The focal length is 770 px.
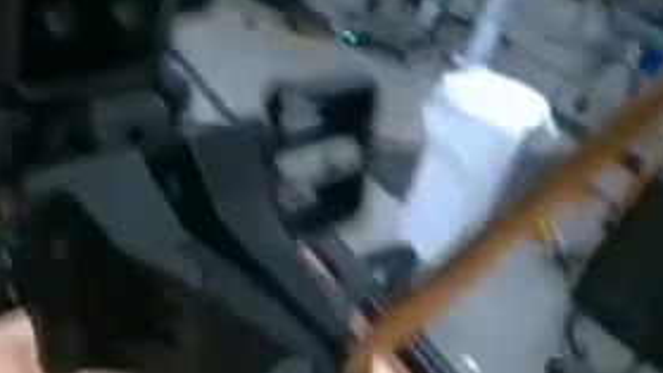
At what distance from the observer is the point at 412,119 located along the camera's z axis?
3895 millimetres

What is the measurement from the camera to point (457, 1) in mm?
5342

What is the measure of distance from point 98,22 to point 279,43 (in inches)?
165.94

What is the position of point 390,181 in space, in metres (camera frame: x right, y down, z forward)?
(0.245, -0.015, 3.156)

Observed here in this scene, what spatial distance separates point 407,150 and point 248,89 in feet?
2.561

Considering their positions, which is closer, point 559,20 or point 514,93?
point 514,93

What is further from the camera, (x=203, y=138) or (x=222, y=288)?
(x=203, y=138)

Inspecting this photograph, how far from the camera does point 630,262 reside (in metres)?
2.457

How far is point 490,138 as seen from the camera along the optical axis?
238.4cm

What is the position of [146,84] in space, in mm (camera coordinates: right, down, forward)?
(-52, -28, 223)

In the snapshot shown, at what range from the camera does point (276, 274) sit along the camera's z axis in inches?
7.04

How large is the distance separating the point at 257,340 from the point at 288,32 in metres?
4.559

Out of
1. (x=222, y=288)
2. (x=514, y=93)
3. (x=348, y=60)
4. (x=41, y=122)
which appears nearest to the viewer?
(x=222, y=288)

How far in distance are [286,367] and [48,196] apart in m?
0.098

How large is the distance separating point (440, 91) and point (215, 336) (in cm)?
240.0

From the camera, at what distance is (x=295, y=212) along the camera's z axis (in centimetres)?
27.1

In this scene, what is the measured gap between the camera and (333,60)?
437.6cm

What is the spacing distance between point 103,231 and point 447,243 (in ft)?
8.043

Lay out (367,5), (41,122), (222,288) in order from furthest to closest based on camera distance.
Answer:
(367,5) → (41,122) → (222,288)

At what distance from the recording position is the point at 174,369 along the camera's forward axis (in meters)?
0.180

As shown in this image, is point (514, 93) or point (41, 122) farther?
point (514, 93)

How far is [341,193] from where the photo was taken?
0.276 meters

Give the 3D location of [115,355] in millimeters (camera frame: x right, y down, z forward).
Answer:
(-53, 42, 190)
